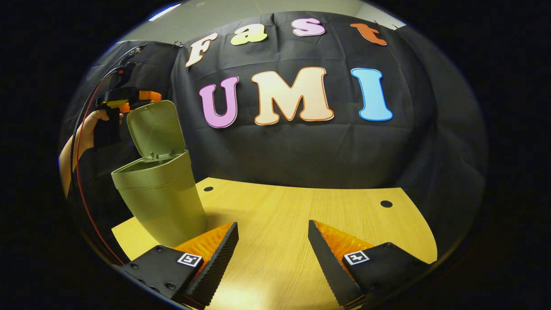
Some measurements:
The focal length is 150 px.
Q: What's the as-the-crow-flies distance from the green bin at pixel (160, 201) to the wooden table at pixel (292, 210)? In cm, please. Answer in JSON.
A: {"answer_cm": 42.1}
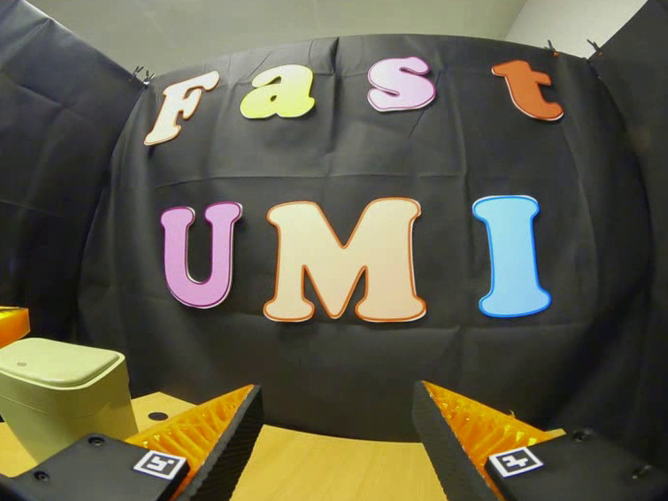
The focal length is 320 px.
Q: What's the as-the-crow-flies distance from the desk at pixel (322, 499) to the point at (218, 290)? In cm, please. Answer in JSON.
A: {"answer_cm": 57.0}
